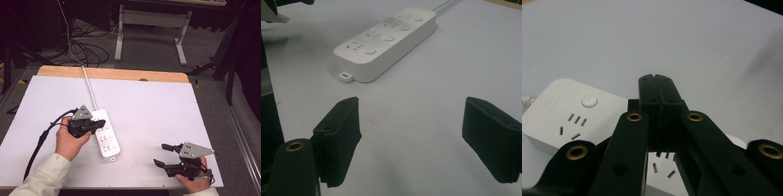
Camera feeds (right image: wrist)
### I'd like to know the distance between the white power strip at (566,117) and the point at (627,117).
4.0 inches.

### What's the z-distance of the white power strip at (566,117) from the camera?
6.1 inches.

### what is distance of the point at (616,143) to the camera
2.4 inches.

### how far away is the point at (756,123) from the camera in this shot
8.8 inches.

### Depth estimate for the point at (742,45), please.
12.6 inches.

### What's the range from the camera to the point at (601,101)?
6.7 inches.

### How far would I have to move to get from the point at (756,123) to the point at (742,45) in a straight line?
6.3 inches.

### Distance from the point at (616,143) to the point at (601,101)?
4.6 inches.

